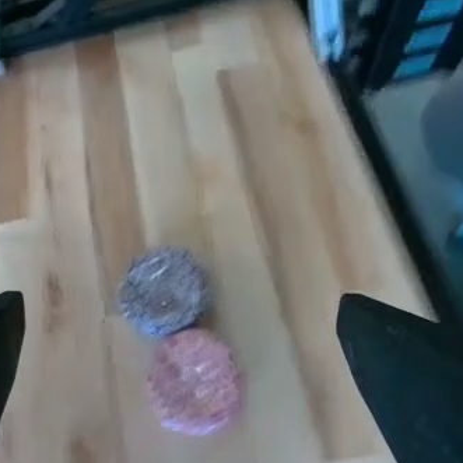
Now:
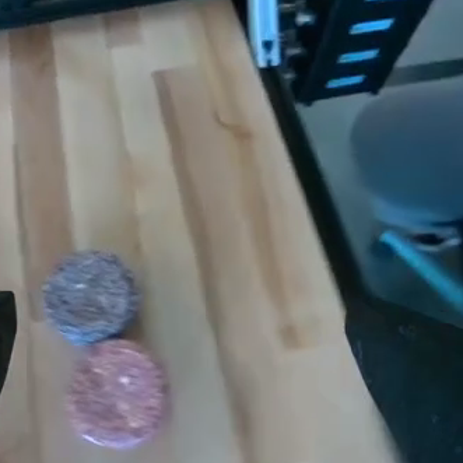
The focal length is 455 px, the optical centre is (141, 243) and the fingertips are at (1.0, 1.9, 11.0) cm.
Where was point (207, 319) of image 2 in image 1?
[279, 310]
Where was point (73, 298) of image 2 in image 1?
[148, 292]
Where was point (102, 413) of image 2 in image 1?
[181, 400]
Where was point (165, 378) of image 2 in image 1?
[240, 367]
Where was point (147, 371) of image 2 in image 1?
[222, 360]
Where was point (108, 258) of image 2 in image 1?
[179, 253]
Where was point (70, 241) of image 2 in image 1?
[142, 239]
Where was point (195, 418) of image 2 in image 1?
[270, 407]
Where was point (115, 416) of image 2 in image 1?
[193, 403]
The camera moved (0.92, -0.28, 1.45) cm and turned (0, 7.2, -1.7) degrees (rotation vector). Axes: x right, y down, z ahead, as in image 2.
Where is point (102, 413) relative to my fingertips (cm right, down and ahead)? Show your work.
Match in image 1: (181, 400)
Lens distortion: small
Corrected for the turn = (181, 400) rotated by (0, -7.2, 1.7) degrees = (119, 400)
Shift in x = 119 − 102 = 17 px
Pixels from centre = 119 − 141 = -22 px
Depth = (focal length × move right − pixels from centre × move ahead) / shift = (455 × 0.92 − (-22) × 1.45) / 17 = (418.6 − (-31.9)) / 17 = 450.5 / 17 = 26.5 cm
Right of the camera = (x − centre x) × depth / focal length = (102 − 141) × 26.5 / 455 = -2.3 cm
Down from the camera = (y − centre y) × depth / focal length = (413 − 243) × 26.5 / 455 = 9.9 cm
Offset = (right, down, depth) − fingertips = (-2.3, 9.9, 26.5) − (1.0, 1.9, 11.0) = (-3.3, 8.0, 15.5) cm
Between the fingers? no
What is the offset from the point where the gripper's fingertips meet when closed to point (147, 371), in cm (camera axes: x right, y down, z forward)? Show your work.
Match in image 1: (222, 360)
Lens distortion: small
Corrected for the turn = (222, 360) rotated by (0, -7.2, 1.7) degrees = (161, 360)
Shift in x = 161 − 147 = 14 px
Pixels from centre = 161 − 141 = 20 px
Depth = (focal length × move right − pixels from centre × move ahead) / shift = (455 × 0.92 − 20 × 1.45) / 14 = (418.6 − 29) / 14 = 389.6 / 14 = 27.8 cm
Right of the camera = (x − centre x) × depth / focal length = (147 − 141) × 27.8 / 455 = 0.4 cm
Down from the camera = (y − centre y) × depth / focal length = (371 − 243) × 27.8 / 455 = 7.8 cm
Offset = (right, down, depth) − fingertips = (0.4, 7.8, 27.8) − (1.0, 1.9, 11.0) = (-0.6, 5.9, 16.8) cm
Between the fingers? no
